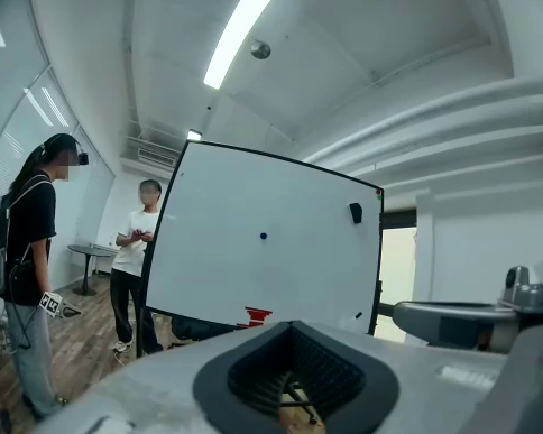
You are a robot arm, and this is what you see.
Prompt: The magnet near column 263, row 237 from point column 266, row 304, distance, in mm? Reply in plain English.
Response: That's roughly 323mm.

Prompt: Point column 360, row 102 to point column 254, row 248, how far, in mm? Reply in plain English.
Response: Around 1851mm, point to point.

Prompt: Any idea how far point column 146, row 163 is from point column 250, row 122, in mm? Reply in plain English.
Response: approx 2773mm

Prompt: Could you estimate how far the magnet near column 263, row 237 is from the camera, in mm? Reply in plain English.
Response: Somewhere near 807mm.

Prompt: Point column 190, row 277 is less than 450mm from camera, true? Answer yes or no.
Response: No.

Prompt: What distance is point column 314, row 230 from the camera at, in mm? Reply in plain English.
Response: 847mm, roughly.

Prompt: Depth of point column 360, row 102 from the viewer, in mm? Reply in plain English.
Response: Looks like 1497mm.

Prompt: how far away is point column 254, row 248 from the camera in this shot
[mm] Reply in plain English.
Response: Point column 254, row 248 sits about 789mm away.

